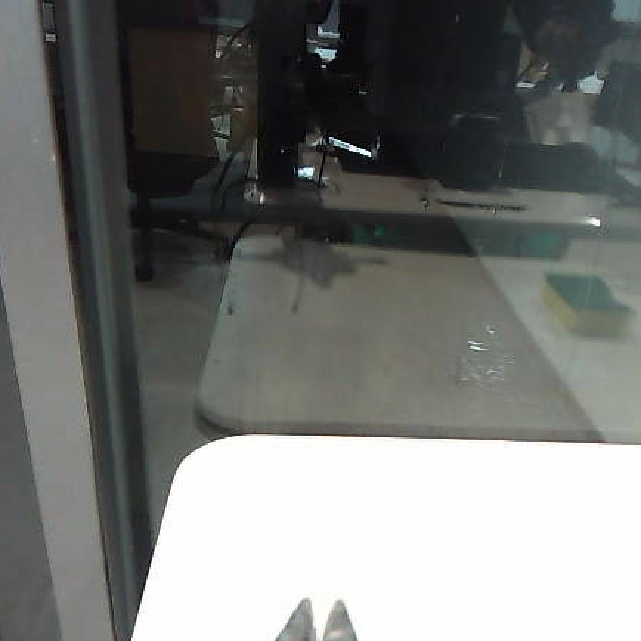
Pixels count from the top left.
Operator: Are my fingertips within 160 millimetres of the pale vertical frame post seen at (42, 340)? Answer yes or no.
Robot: No
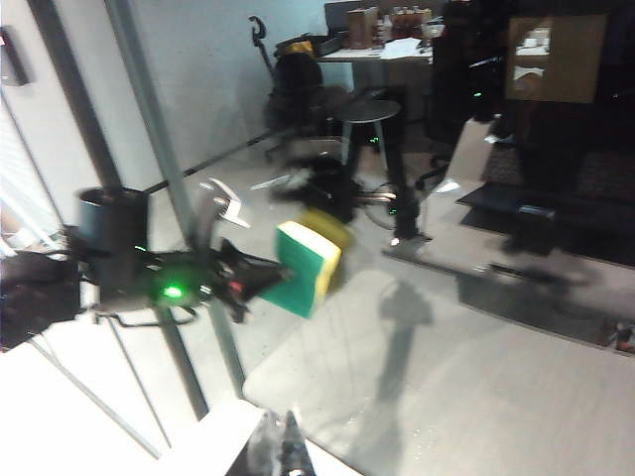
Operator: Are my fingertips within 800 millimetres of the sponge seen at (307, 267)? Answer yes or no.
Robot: Yes
